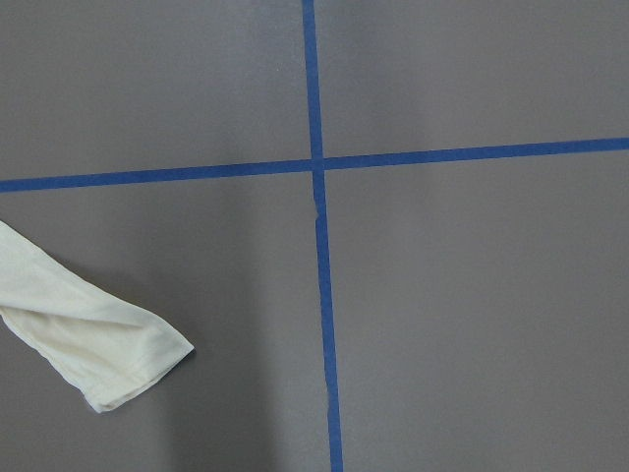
Input: The spot at pixel (206, 309) from the spot at pixel (270, 348), distance? (Unit: centimeters) No need to be exact.
Output: 6 cm
Input: Give me the direct distance from the spot at pixel (329, 320) to the spot at pixel (469, 314). (Unit: centimeters) No need to be exact.
Output: 11 cm
Input: need distance the spot at pixel (376, 406) to the spot at pixel (155, 248)
(Unit: centimeters) No need to be exact.
Output: 22 cm
Input: The spot at pixel (155, 248) closer than 29 cm to the lens? Return a boolean.
Output: False
